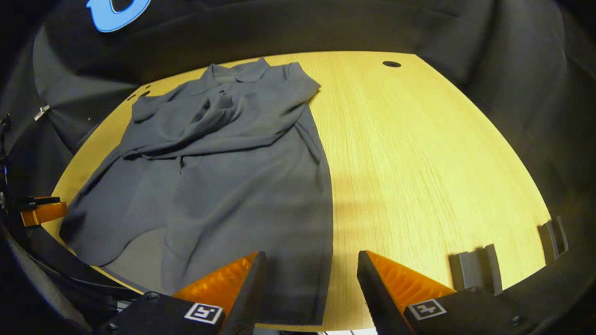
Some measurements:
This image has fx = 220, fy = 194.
range to the garment at (237, 186): 24.4 cm
range to the surface at (292, 3): 43.0 cm
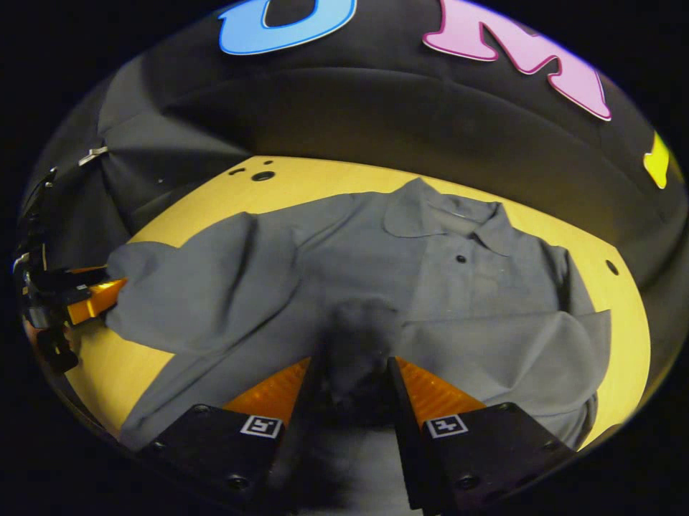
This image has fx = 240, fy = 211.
range to the grey collared shirt at (463, 287): 22.7 cm
range to the surface at (322, 350): 17.4 cm
